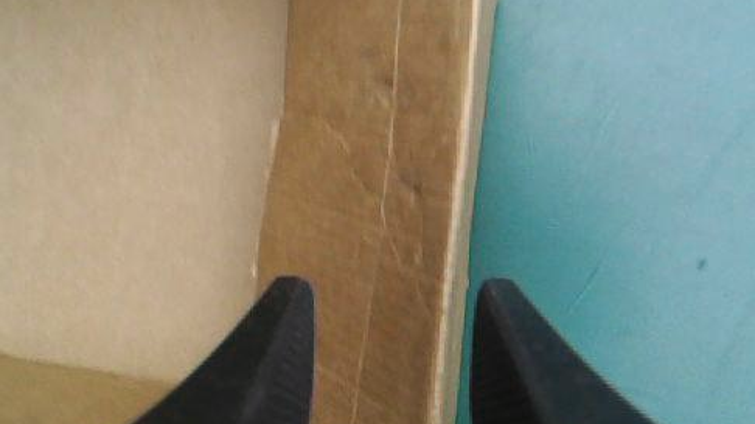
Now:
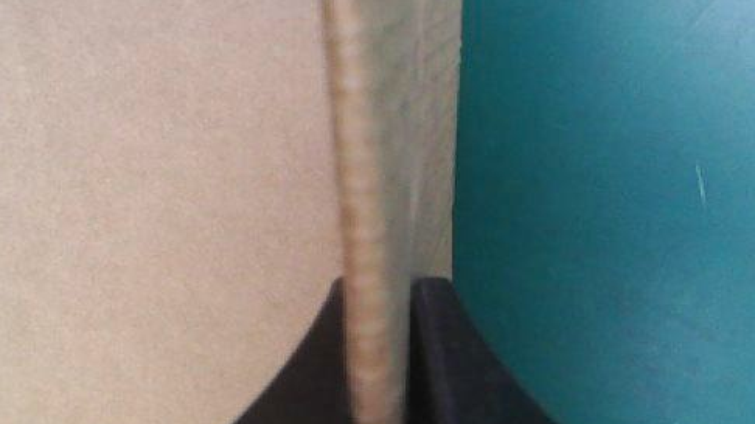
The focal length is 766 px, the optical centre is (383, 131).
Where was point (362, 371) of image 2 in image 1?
moved
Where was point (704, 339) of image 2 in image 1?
[524, 259]
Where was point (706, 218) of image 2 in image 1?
[525, 176]
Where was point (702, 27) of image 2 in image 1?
[525, 50]
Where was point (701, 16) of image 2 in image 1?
[524, 43]
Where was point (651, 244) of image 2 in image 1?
[491, 195]
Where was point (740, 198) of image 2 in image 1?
[546, 162]
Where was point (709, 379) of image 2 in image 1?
[526, 287]
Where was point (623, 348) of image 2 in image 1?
[471, 269]
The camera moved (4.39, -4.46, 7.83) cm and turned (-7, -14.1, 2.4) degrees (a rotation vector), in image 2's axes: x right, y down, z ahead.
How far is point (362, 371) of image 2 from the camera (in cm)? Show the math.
In image 1: it moved, so can't triangulate
Estimated depth: about 9.0 cm
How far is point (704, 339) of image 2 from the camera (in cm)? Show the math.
In image 1: (524, 259)
Lens distortion: small
Corrected for the turn = (524, 259) rotated by (7, 14.1, -2.4) degrees = (733, 160)
Disparity in y = 160 - 339 = -179 px
Pixels from centre = 160 - 131 = 29 px
Depth = (focal length * move down - pixels from centre * move ahead) / disparity = (766 * (-4.46) - 29 * 7.83) / (-179) = (-3416.36 - 227.07) / (-179) = -3643.43 / (-179) = 20.4 cm
